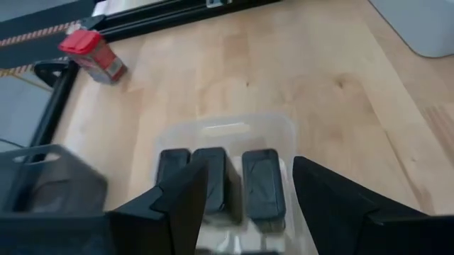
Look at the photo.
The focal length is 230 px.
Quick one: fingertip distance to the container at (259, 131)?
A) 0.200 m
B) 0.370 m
A
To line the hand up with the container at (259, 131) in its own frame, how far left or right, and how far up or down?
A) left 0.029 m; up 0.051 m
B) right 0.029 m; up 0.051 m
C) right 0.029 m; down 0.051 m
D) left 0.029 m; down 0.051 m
C
